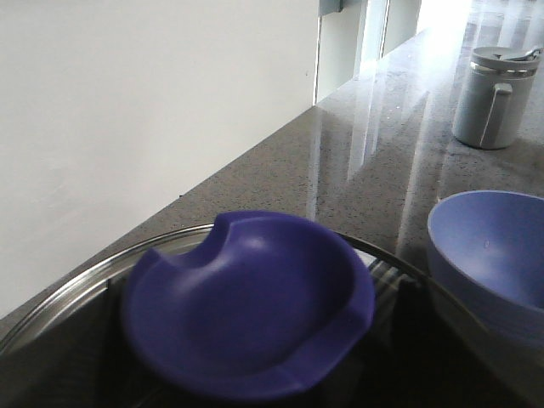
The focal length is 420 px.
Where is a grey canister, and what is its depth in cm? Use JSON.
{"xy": [497, 84], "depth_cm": 54.6}
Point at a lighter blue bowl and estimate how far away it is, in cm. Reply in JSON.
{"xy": [486, 234], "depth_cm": 38.3}
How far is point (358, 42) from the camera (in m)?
1.486
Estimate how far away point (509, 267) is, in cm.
37.6
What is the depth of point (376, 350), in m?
0.090
